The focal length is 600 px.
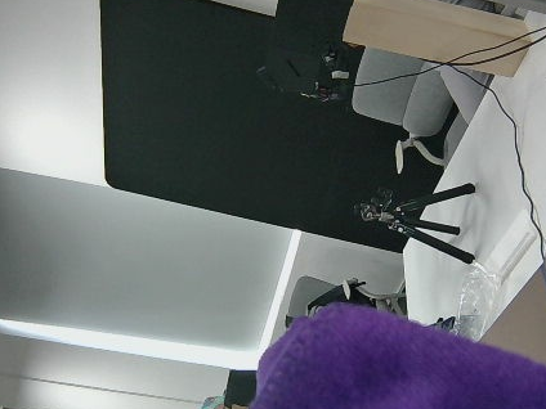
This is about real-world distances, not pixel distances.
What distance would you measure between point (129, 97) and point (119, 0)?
483 millimetres

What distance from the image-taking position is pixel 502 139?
1.32 metres

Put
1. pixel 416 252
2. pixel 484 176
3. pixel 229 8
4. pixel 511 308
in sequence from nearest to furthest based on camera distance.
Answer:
pixel 511 308, pixel 484 176, pixel 416 252, pixel 229 8

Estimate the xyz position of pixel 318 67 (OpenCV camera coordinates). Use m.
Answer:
(0.105, -0.311, 1.361)

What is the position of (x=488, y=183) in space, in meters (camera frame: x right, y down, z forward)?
(0.495, -0.049, 1.343)

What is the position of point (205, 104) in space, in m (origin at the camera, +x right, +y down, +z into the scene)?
(-0.326, -0.483, 2.938)

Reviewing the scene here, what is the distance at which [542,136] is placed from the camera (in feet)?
3.73

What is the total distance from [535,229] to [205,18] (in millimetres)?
1945

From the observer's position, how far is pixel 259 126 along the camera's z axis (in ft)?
9.79

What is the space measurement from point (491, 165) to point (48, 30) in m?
2.23

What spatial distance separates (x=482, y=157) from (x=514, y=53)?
255 millimetres

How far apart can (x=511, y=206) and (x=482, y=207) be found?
5.89 inches

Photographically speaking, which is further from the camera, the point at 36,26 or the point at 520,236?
the point at 36,26

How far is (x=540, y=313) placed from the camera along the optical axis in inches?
32.90

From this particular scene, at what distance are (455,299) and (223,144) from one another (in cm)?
189.8

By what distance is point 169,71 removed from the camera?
9.315ft

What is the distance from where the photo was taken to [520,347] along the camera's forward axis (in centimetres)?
87.2

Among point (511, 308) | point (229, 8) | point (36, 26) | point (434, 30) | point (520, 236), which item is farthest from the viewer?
point (36, 26)

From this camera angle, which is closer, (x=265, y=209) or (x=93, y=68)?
(x=93, y=68)

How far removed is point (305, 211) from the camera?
331.6cm

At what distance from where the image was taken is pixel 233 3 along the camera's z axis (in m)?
2.63

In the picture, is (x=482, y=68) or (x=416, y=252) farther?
(x=416, y=252)

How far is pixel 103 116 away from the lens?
3.07 m
